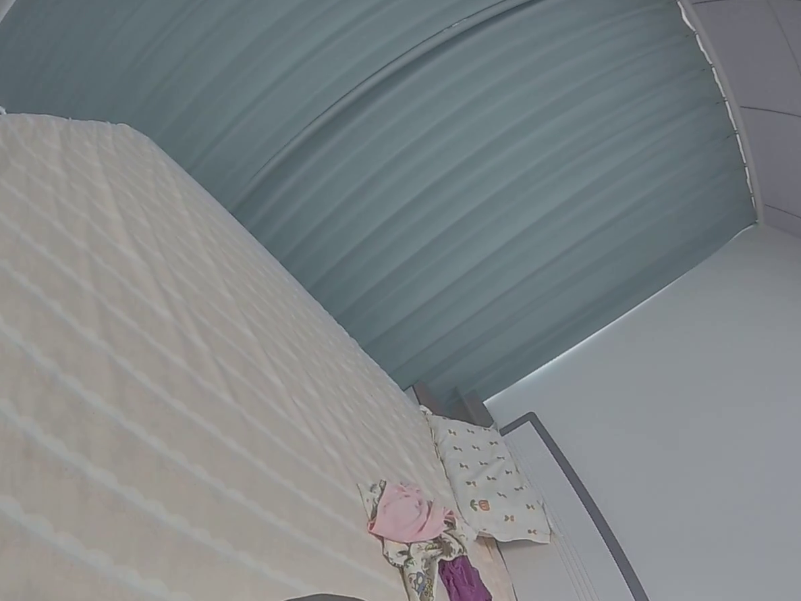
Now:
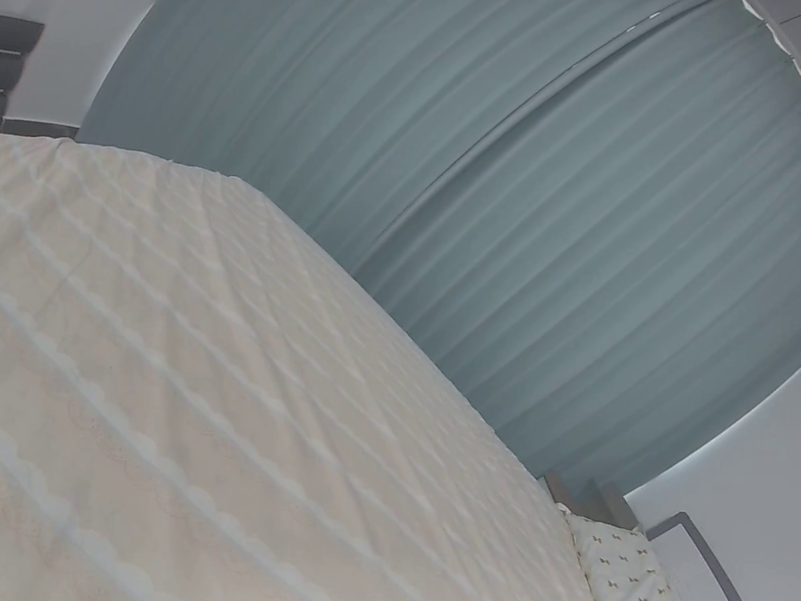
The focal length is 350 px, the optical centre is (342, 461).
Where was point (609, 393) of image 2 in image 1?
[464, 313]
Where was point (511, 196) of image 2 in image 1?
[378, 140]
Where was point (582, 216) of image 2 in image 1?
[443, 159]
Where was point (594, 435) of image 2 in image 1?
[452, 349]
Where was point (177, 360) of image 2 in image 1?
[99, 285]
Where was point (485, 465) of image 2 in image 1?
[340, 367]
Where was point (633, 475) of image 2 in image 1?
[490, 384]
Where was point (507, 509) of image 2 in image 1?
[358, 399]
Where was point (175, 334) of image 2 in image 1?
[95, 269]
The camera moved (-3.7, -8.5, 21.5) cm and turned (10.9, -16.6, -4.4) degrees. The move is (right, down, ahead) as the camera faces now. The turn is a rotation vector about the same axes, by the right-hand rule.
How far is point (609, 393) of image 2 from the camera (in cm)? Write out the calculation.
Same point in image 1: (464, 313)
Lens distortion: too large to triangulate
Depth ~ 127.6 cm
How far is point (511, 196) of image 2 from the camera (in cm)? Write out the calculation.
Same point in image 1: (378, 140)
Lens distortion: too large to triangulate
Depth ~ 100.8 cm
